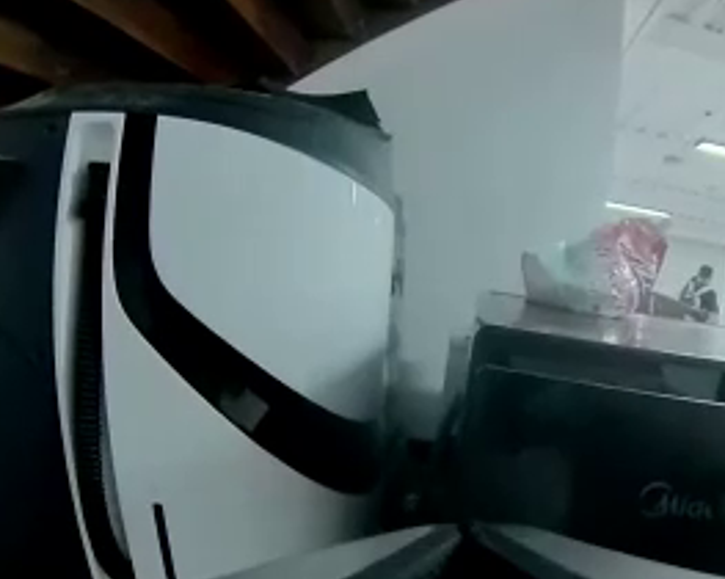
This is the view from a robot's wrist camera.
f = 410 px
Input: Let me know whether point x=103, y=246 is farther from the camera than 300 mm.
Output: yes
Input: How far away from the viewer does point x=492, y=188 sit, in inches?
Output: Point x=492, y=188 sits about 67.1 in away.
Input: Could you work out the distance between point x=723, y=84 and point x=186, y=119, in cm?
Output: Somewhere around 335.9 cm.
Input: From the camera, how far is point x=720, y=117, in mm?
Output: About 2497 mm.
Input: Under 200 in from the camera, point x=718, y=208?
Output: yes
